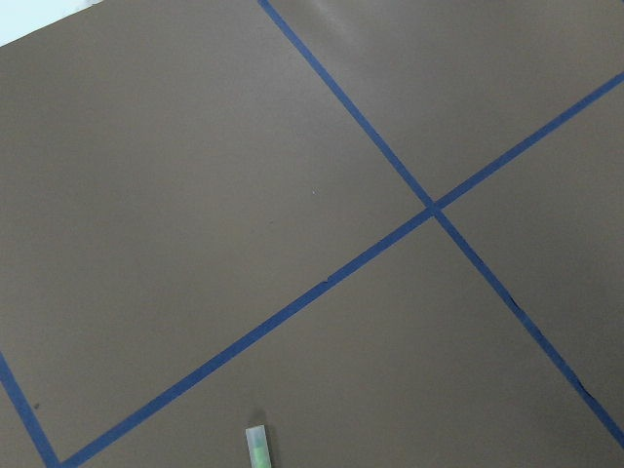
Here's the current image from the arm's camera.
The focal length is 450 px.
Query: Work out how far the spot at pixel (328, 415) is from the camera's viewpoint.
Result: 39.2 cm.
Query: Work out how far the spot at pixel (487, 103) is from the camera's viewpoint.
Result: 50.6 cm.
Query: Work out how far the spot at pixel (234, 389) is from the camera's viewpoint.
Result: 39.2 cm.
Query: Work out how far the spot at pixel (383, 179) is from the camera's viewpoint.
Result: 46.6 cm.
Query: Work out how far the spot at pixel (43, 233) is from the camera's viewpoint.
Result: 41.7 cm.
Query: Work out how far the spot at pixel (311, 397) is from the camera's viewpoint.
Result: 39.5 cm.
